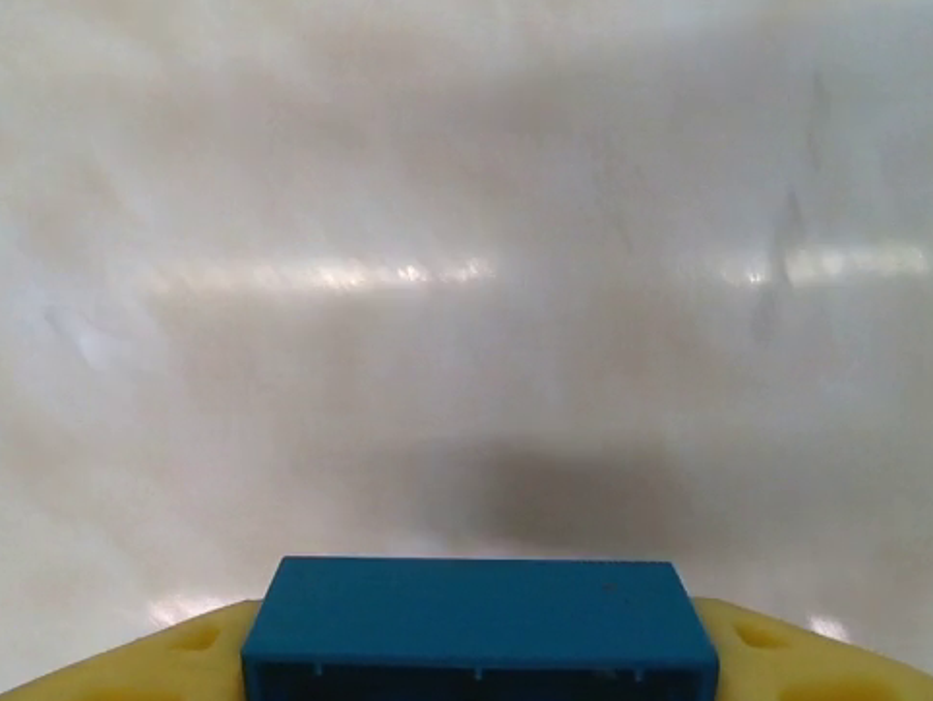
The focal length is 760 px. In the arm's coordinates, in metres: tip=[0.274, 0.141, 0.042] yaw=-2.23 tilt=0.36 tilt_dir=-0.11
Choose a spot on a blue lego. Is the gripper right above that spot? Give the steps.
Blue lego: at (419, 688)
Where the gripper would land: (452, 646)
Offset right in the picture ≈ 0.000 m
Offset up in the picture ≈ 0.008 m (measured parallel to the ground, though from here the point appears below the landing spot)
Picture right, in the arm's axes = (cos(yaw), sin(yaw)) = (cos(-2.23), sin(-2.23)) = (-0.612, -0.790)
Picture up, in the arm's axes = (-sin(yaw), cos(yaw)) = (0.790, -0.612)
Move = offset right · picture right + offset up · picture up = 0.000 · (-0.612, -0.790) + 0.008 · (0.790, -0.612) = (0.006, -0.005) m
New position = tip + move = (0.274, 0.141) + (0.006, -0.005) = (0.280, 0.136) m
Distance to move = √(0.006² + (-0.005)²) = 0.008 m
Lined up (within 0.02 m)? 0.008 < 0.02, so yes
